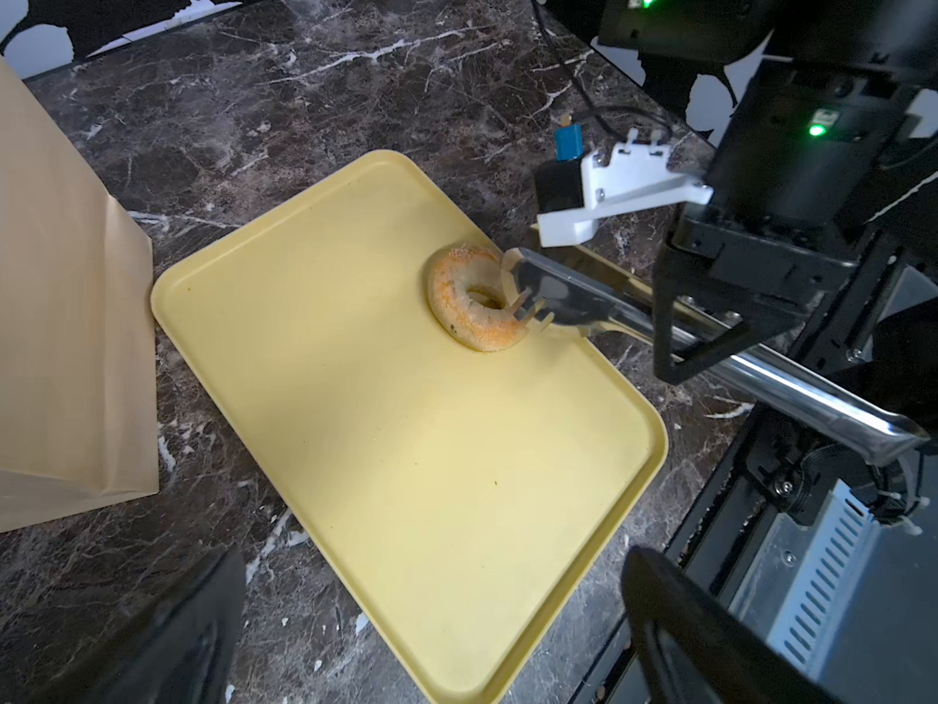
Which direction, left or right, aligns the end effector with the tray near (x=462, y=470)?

Right

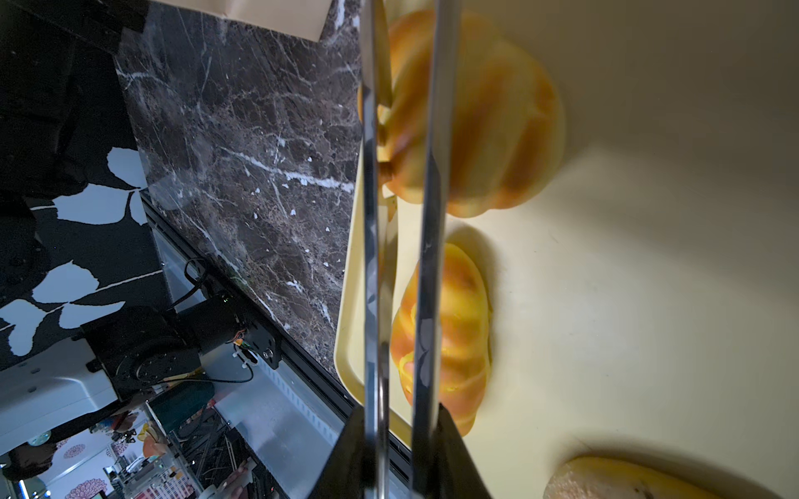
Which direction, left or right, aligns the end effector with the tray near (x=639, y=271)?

Right

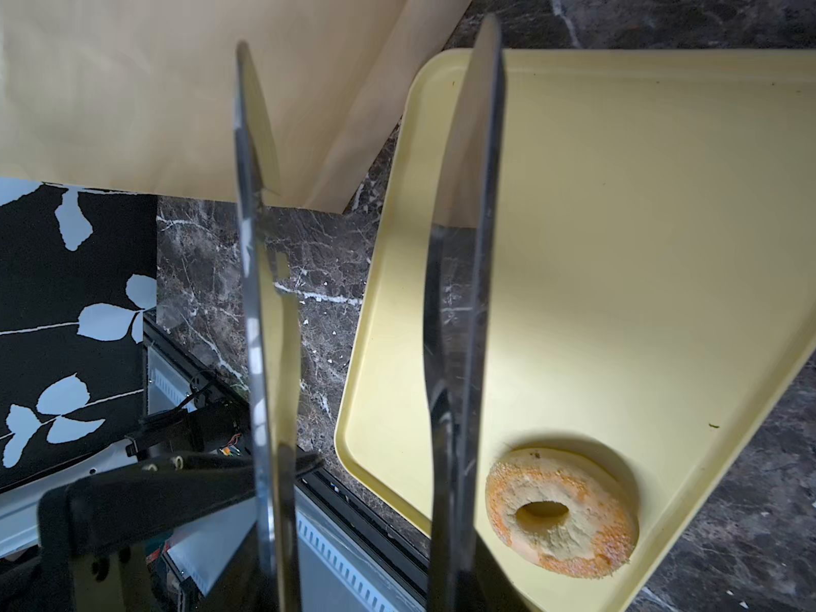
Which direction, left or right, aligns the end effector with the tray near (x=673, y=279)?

Right

